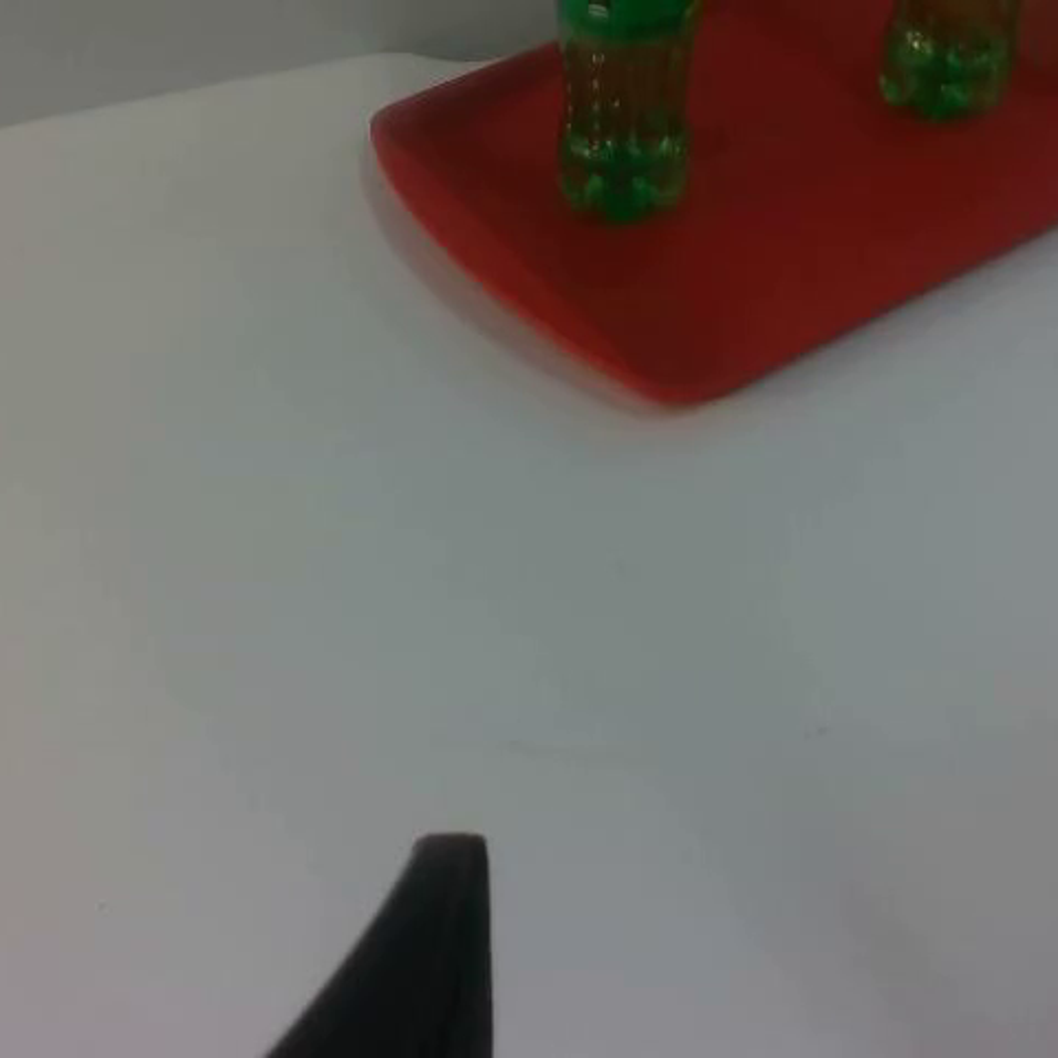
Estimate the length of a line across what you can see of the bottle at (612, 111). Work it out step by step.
Actual span ~ 5.3 cm
Edge pixels: (565, 111), (684, 111)
Apparent span = 684 - 565 = 119 px
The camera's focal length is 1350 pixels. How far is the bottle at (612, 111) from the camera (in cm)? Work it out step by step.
Distance from the camera = focal length * actual span / apparent span = 1350 * 5.3 / 119 = 60.1 cm
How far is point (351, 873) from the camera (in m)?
0.431
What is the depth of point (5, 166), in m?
0.683
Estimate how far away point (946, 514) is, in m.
0.525
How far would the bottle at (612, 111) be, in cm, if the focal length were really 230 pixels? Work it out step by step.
Distance from the camera = focal length * actual span / apparent span = 230 * 5.3 / 119 = 10.2 cm
